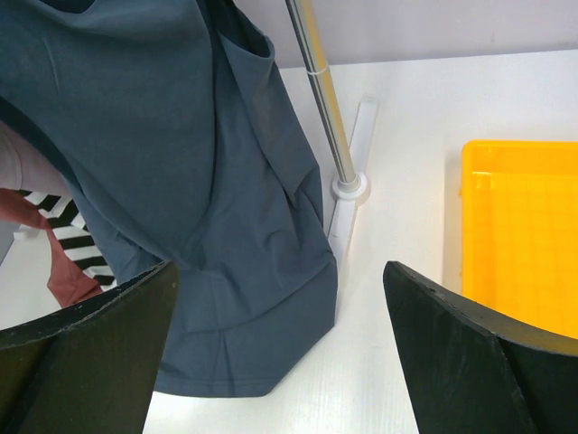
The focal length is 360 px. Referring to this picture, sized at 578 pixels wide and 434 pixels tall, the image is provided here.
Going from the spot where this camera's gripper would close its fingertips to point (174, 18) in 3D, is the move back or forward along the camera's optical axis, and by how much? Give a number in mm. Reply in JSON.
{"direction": "forward", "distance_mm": 145}

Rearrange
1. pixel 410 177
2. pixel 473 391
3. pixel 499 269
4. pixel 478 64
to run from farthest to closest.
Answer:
pixel 478 64
pixel 410 177
pixel 499 269
pixel 473 391

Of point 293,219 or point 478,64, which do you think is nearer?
point 293,219

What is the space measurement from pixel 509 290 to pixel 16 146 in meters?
0.611

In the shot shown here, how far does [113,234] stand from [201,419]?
0.922ft

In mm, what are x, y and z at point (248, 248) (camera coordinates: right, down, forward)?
(-53, 37, 466)

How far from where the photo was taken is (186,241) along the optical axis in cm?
45.1

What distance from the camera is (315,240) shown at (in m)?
0.487

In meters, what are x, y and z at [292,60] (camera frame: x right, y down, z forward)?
(0.007, -0.333, 0.736)

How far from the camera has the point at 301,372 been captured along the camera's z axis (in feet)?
1.554

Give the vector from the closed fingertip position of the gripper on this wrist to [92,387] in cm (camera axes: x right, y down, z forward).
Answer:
(-4.3, 2.0, -6.6)

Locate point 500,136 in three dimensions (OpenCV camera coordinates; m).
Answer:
(0.341, -0.135, 0.564)

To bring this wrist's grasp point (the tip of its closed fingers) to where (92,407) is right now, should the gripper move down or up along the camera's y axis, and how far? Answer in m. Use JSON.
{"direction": "down", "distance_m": 0.025}

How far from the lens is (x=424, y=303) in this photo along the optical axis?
0.108m

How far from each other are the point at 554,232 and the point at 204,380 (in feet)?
1.717

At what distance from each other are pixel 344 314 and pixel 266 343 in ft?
0.377

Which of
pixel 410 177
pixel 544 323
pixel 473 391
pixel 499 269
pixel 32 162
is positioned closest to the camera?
pixel 473 391

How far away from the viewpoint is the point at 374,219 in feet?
1.800

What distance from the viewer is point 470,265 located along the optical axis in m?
0.426

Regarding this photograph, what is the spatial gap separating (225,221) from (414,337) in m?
0.365

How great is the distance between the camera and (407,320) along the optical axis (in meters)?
0.122

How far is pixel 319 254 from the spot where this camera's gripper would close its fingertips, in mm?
334

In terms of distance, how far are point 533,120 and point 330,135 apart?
368mm

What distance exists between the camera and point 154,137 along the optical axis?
355 millimetres

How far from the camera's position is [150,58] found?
31.1 cm

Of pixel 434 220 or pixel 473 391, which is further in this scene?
pixel 434 220
